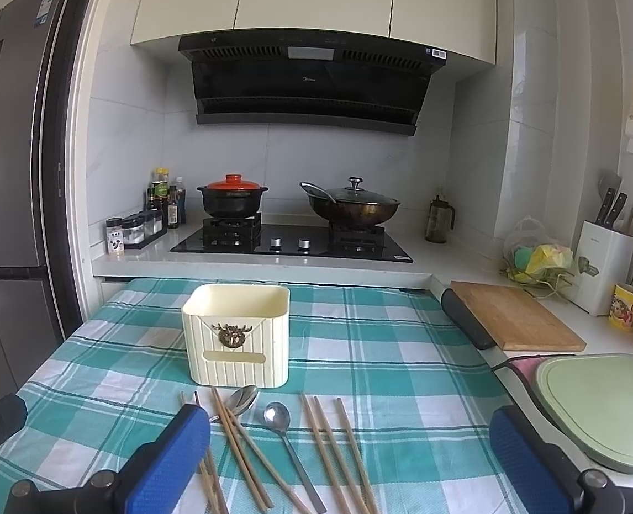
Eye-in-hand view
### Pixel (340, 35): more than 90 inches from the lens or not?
no

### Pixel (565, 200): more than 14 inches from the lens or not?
yes

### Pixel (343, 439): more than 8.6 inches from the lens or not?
yes

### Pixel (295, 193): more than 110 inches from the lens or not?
no

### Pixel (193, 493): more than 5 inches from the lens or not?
yes

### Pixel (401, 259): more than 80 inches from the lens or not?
no

